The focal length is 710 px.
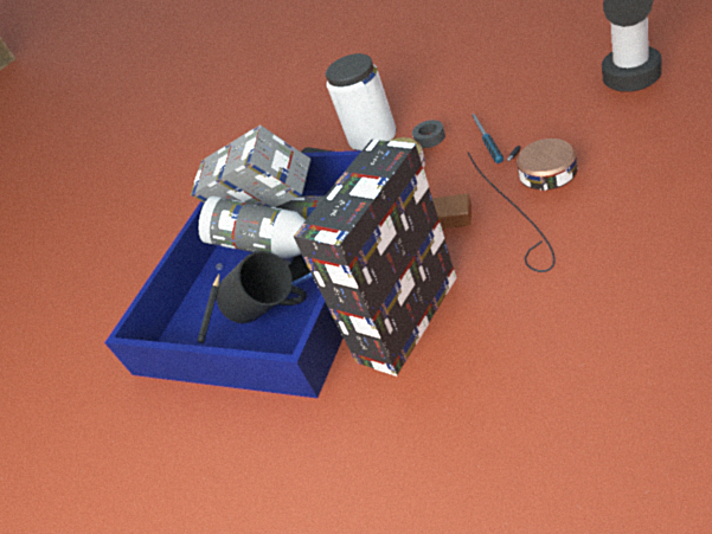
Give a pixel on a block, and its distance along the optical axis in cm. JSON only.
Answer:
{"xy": [454, 211], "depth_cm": 101.6}

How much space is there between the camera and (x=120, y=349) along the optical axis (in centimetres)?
96.8

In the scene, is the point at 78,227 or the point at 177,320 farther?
the point at 78,227

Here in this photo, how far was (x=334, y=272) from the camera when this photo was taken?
76.8cm

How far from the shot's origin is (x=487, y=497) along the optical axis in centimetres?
73.0

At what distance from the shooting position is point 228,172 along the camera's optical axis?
102.1 centimetres

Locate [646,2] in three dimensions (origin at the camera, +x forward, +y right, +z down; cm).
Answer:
(102.2, 42.1, -38.3)

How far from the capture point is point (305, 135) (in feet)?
4.36

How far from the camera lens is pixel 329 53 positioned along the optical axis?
153.3cm

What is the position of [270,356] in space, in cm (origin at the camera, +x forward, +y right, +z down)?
(85.7, -10.2, 10.8)

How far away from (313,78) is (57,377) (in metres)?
0.78

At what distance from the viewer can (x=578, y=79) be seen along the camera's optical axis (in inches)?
46.92

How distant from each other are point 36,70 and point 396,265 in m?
1.60

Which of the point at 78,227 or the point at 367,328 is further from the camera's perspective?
the point at 78,227

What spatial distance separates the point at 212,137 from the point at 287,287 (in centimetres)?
59.2

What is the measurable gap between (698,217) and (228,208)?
62.7cm

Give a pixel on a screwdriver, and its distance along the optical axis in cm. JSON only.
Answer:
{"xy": [489, 142], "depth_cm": 112.1}

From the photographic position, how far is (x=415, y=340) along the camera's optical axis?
35.22 inches
